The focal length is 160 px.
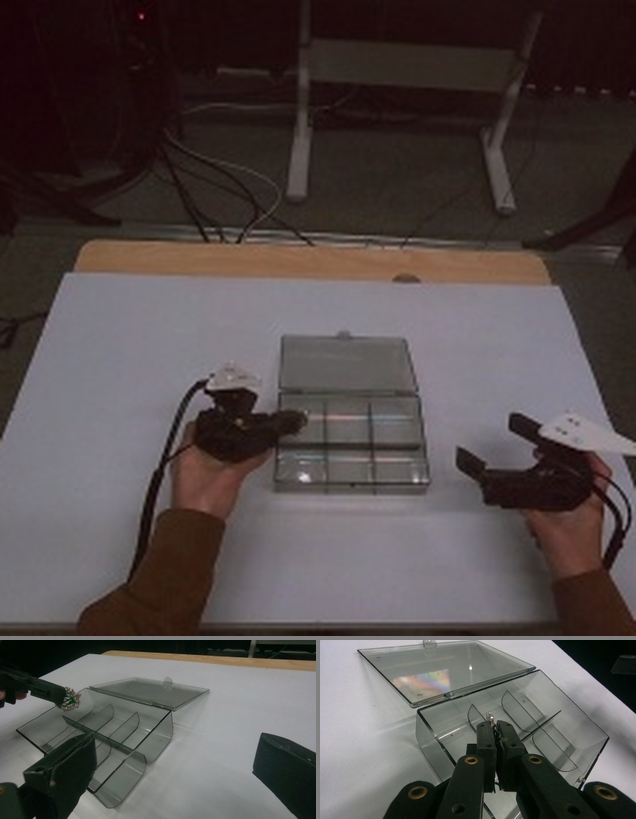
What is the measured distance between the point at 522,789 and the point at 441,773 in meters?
0.077

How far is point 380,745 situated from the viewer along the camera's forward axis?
137 millimetres

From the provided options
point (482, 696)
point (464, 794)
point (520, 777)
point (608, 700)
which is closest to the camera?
point (464, 794)

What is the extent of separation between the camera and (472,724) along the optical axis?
0.182m

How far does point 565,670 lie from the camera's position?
14.54 inches

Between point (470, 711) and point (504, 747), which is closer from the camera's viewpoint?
point (504, 747)

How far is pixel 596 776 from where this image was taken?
218 millimetres

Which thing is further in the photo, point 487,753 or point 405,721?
point 405,721

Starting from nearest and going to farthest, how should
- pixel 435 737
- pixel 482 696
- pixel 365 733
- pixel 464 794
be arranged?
pixel 464 794
pixel 435 737
pixel 365 733
pixel 482 696

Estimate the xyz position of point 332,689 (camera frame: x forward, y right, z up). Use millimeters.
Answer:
(147, -133, 37)

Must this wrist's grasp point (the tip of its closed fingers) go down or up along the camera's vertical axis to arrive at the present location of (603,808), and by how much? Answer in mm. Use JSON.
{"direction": "down", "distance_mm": 17}

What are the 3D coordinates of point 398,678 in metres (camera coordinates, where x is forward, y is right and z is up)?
(0.181, -0.089, 0.058)

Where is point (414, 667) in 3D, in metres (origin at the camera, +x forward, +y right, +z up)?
(0.199, -0.078, 0.076)

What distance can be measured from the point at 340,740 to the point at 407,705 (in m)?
0.064

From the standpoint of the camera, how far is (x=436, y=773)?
0.461ft

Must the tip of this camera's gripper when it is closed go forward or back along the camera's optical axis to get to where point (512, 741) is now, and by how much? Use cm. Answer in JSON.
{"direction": "back", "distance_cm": 3.1}

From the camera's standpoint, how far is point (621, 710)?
37.0 centimetres

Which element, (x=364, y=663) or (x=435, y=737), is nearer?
(x=435, y=737)

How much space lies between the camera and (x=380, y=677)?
0.173 metres

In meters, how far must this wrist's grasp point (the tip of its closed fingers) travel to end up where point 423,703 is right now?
0.059

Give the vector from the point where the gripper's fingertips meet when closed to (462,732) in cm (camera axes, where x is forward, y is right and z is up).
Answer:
(6.0, -2.6, 0.5)

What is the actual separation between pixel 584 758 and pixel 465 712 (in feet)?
0.483

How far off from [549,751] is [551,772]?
0.141 m

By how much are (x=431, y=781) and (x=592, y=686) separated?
0.420 metres

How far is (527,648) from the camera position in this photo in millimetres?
356

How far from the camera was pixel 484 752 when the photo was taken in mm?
79

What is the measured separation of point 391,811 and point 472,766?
3.2 centimetres
